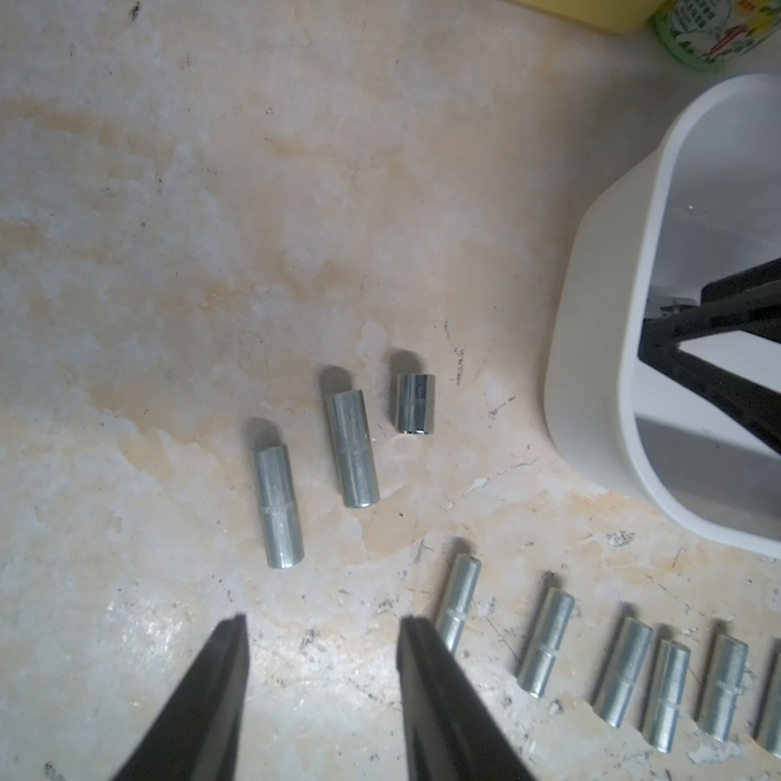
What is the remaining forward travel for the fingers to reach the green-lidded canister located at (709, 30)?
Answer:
20.4 centimeters forward.
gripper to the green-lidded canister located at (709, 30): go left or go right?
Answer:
That's right.
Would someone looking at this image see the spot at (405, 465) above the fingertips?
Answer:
Yes.
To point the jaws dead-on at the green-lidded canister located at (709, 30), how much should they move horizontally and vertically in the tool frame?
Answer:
The gripper should go 18.4 centimeters right and 13.9 centimeters up.
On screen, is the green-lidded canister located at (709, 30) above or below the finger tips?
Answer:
The green-lidded canister located at (709, 30) appears above the finger tips in the photo.
